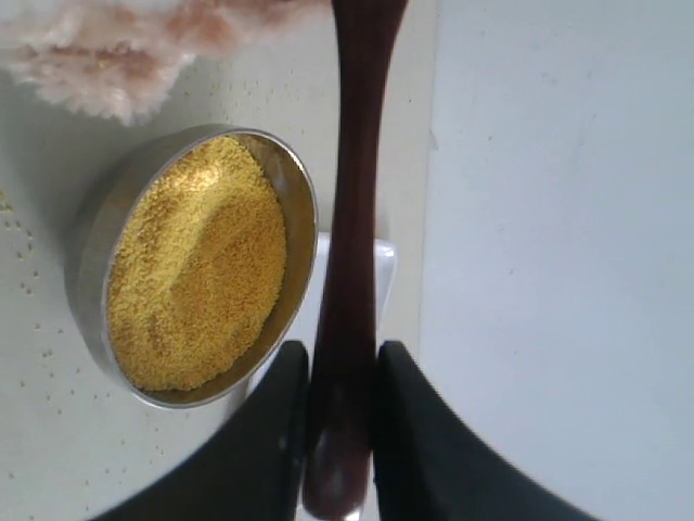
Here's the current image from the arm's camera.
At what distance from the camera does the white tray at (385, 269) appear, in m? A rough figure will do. 0.56 meters
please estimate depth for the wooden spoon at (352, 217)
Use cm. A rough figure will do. 10 centimeters
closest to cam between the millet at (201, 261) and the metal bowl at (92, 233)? the metal bowl
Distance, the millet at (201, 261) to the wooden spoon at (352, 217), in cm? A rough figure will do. 20 centimeters
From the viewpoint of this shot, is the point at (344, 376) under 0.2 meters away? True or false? true
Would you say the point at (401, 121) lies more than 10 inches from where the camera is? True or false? true
